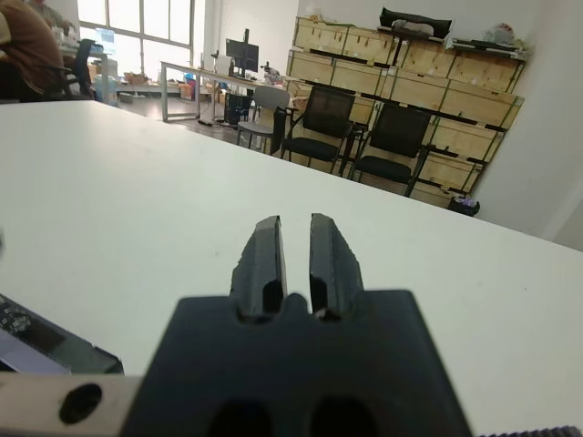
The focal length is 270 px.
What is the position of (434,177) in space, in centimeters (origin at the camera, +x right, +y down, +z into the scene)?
(119.0, -50.2, 240.4)

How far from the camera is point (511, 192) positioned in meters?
2.210

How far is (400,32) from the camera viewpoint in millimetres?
2313

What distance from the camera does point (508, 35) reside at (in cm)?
214.2

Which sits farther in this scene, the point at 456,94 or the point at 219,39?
the point at 219,39

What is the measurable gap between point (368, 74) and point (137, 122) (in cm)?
245.0

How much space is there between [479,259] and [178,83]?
5167 millimetres

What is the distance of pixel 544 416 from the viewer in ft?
0.629

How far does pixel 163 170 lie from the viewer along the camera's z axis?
445 millimetres

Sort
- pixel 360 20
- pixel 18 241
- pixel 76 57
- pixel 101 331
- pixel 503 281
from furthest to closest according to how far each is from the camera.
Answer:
pixel 360 20 → pixel 76 57 → pixel 503 281 → pixel 18 241 → pixel 101 331

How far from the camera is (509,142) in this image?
213.1cm

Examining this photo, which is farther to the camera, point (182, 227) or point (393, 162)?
point (393, 162)

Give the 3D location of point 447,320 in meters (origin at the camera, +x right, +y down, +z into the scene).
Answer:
(0.143, 0.086, 0.264)

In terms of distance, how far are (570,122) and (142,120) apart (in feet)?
8.986

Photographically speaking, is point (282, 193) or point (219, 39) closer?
point (282, 193)

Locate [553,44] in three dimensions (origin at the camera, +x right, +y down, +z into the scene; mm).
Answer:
(1888, -1419, 1923)

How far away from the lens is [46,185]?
332 mm

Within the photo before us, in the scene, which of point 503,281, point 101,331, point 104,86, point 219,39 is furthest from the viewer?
point 219,39

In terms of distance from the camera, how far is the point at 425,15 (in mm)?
2336

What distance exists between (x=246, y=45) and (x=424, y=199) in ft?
9.816

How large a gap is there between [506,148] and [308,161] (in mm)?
1629

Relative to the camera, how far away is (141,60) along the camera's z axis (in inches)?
164.58

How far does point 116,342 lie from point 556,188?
2.852 meters
